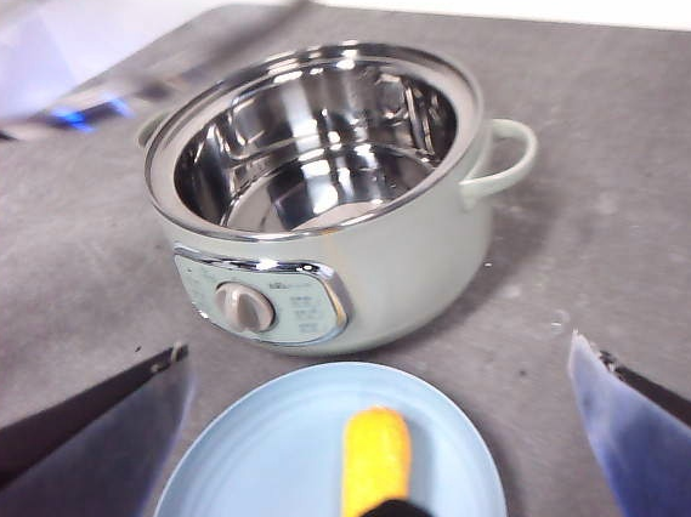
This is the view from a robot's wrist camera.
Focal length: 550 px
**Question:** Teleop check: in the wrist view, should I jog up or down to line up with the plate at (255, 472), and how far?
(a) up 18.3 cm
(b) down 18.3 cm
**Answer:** (b) down 18.3 cm

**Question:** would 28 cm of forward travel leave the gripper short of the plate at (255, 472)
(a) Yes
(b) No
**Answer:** (b) No

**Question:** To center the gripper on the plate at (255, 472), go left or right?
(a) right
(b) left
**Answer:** (b) left

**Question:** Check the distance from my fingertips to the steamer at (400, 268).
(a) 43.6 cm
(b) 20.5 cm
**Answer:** (b) 20.5 cm

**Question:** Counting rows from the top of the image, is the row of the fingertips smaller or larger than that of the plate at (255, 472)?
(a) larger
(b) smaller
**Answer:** (b) smaller

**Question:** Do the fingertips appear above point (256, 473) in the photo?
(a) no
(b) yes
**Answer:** (b) yes

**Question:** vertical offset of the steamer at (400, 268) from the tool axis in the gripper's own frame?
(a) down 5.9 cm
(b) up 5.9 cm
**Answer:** (a) down 5.9 cm

